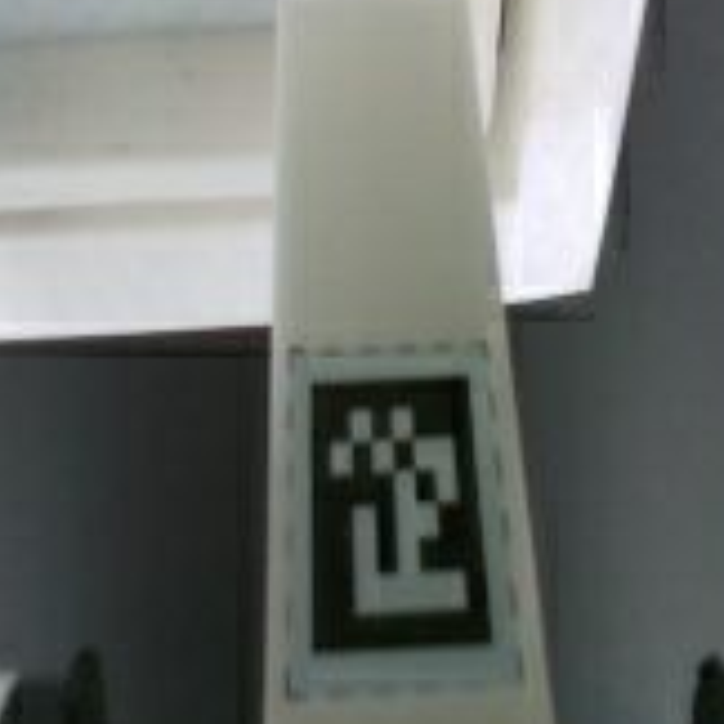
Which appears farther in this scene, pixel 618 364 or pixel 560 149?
pixel 618 364

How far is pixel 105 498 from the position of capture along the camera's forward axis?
0.258m

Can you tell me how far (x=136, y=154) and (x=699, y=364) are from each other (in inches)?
6.88

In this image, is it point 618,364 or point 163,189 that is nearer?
point 163,189

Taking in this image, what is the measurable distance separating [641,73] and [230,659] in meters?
0.223

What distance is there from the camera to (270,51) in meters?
0.164

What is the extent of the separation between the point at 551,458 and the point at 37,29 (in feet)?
0.580

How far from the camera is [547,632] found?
12.08 inches

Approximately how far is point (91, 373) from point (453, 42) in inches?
6.14

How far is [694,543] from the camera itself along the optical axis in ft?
0.904

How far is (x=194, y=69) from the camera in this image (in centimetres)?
16.2

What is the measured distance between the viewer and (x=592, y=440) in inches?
9.62

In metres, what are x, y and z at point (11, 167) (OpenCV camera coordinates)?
(-0.077, -0.024, 0.154)

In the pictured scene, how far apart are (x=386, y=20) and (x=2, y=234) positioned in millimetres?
100

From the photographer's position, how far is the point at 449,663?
0.079 m

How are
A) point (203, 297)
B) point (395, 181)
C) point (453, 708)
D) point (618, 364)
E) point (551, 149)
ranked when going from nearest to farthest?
point (453, 708) < point (395, 181) < point (551, 149) < point (203, 297) < point (618, 364)

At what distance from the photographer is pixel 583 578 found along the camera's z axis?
286 millimetres

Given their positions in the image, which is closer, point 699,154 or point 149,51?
point 149,51

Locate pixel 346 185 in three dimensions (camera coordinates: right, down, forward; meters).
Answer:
(-0.002, -0.014, 0.101)

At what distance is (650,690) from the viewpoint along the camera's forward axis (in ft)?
1.091

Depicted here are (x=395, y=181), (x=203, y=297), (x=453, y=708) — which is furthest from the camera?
(x=203, y=297)

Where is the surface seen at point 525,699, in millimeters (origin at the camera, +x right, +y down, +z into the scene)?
(18, 21, 77)

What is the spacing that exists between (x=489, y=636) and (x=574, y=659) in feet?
0.848
